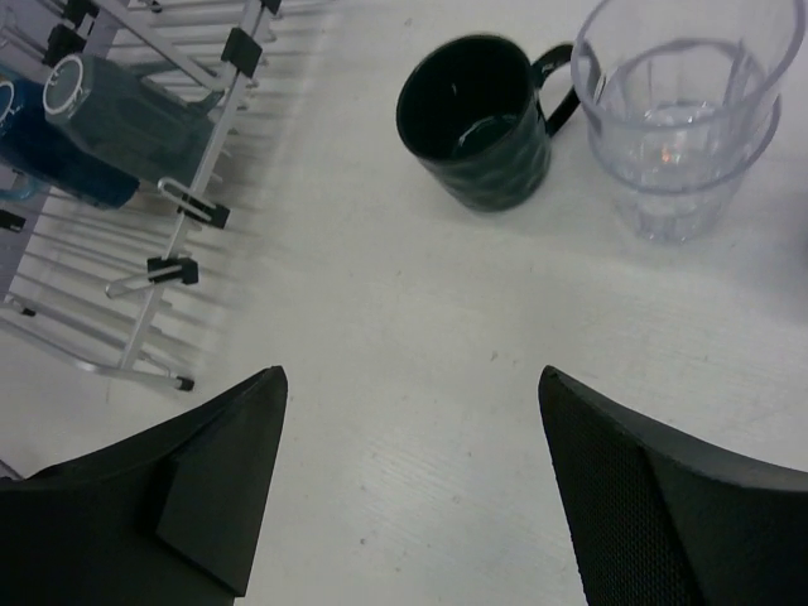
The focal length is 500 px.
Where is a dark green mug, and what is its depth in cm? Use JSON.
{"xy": [470, 116], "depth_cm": 36.7}
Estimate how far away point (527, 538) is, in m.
0.303
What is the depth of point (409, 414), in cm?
35.5
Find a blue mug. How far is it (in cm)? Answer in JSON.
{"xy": [34, 148], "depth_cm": 40.8}
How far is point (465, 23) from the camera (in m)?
0.420
